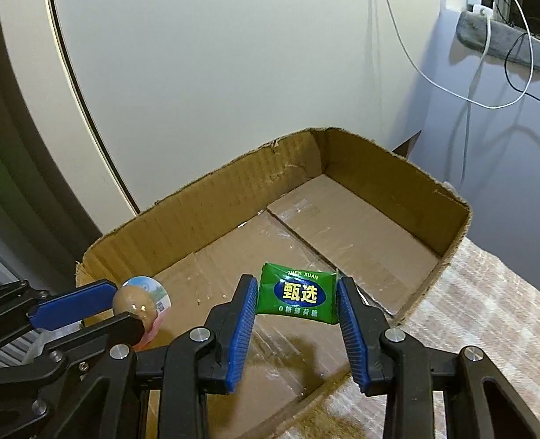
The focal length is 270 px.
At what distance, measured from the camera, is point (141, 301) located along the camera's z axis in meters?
0.125

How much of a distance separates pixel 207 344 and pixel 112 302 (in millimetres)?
87

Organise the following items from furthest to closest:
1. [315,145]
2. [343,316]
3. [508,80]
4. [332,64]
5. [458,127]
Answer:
[458,127] → [508,80] → [332,64] → [315,145] → [343,316]

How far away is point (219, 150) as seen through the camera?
0.267 metres

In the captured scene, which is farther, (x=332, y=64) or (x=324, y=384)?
(x=332, y=64)

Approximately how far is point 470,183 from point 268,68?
0.573 meters

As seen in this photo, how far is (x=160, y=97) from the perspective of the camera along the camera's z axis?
0.645 feet

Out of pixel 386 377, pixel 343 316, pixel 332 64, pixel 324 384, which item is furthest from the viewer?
pixel 332 64

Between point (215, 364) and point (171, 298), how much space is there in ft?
0.496

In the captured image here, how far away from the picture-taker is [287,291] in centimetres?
11.9

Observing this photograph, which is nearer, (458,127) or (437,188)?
(437,188)

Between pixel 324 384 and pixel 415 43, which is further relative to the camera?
pixel 415 43

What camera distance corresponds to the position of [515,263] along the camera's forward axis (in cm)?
48.7

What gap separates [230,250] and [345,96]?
0.265 m

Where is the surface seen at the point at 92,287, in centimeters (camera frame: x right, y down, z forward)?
(-10.1, 3.8, 12.5)

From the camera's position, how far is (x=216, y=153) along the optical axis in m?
0.267

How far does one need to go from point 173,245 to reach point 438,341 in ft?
0.733

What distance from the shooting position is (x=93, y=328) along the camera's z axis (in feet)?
0.317

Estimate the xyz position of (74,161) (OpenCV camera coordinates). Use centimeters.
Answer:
(-15.4, -4.4, 16.8)

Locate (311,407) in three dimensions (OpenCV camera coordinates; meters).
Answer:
(0.016, 0.081, 0.095)

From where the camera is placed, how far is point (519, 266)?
0.474 m

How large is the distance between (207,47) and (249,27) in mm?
46

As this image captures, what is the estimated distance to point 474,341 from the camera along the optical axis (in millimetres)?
146
